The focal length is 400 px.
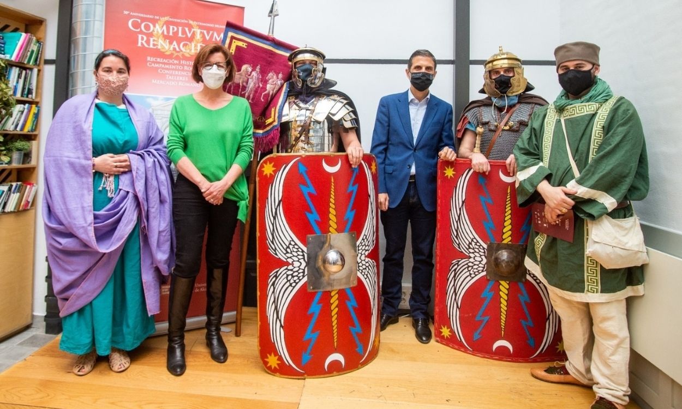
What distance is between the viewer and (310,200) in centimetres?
179

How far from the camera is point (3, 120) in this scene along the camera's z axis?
2.21 m

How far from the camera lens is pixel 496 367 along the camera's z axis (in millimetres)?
1964

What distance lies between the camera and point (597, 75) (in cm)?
177

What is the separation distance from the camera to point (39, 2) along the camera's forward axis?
2498mm

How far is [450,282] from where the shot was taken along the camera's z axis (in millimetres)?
2143

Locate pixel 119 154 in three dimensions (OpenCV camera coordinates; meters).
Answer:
(-1.05, -0.24, 1.92)

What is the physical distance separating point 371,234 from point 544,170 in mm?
809

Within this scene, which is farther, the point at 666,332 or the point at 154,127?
the point at 154,127

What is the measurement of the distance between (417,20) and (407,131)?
3.23 ft

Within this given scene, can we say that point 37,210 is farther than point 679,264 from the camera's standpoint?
Yes

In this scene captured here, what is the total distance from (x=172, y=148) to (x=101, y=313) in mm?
844

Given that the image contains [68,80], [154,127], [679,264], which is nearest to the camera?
[679,264]

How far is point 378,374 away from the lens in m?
1.88

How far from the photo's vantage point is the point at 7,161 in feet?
7.43

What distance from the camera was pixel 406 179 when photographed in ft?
7.32

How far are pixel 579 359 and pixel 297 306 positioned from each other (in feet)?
4.14

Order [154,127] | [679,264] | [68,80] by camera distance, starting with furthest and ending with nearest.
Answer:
[68,80], [154,127], [679,264]

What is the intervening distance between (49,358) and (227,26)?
1.95 meters

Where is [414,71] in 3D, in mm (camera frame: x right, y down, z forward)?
(403, -724, 2193)

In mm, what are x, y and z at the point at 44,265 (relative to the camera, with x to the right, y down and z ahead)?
(-1902, 394, 2582)

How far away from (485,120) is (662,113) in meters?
0.73

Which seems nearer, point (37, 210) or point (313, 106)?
point (313, 106)
